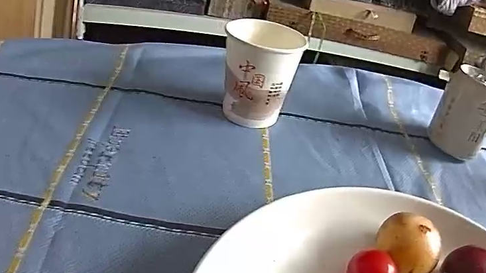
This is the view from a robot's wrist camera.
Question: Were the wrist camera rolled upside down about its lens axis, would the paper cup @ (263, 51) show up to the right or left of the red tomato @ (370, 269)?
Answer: Right.

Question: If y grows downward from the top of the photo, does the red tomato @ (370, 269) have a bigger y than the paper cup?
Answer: Yes.

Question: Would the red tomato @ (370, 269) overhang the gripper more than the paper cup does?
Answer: No.

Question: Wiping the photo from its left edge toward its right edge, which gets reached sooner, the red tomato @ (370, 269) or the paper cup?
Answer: The paper cup.

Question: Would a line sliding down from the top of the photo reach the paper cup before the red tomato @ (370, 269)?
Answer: Yes.

